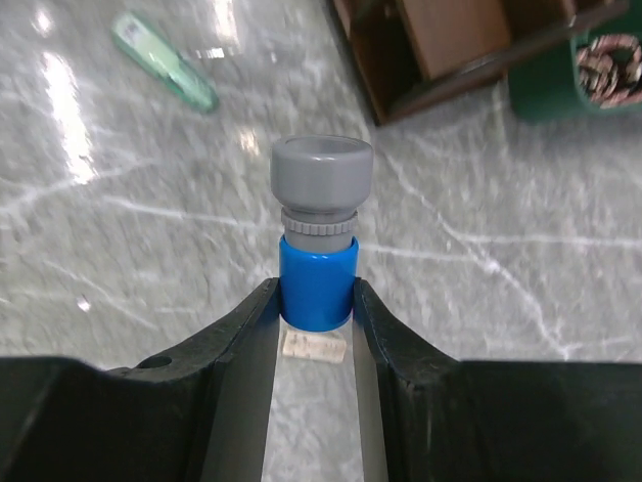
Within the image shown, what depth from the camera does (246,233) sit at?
0.334 metres

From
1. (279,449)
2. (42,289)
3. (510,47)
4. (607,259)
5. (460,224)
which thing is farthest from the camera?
(607,259)

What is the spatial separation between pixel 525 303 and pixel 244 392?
40.4 cm

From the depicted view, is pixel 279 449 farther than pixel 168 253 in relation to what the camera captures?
Yes

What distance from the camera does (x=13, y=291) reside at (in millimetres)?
292

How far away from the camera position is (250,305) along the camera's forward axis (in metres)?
0.115

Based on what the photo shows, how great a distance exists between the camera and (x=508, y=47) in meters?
0.258

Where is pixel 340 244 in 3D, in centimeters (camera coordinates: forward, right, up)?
(13.0, 0.6, -0.1)

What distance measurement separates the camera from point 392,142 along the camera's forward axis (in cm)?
36.5

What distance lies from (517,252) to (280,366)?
0.864 feet

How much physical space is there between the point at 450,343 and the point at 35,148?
1.266 ft

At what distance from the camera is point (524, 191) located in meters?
0.406

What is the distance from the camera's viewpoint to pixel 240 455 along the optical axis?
7.8cm

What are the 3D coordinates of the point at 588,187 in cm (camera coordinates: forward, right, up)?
(42.8, 29.2, 5.8)

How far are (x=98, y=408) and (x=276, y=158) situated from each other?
0.091m

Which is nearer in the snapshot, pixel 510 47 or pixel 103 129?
pixel 510 47

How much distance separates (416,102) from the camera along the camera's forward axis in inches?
12.11

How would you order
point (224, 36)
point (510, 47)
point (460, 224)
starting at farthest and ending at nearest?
point (460, 224) > point (224, 36) > point (510, 47)

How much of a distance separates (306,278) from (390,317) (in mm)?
36

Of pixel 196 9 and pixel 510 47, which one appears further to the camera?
pixel 196 9

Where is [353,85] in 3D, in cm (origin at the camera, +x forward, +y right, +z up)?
(35.2, 2.8, 13.7)

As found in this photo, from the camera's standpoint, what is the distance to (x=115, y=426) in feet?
0.134

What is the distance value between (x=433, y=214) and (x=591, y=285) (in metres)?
0.214
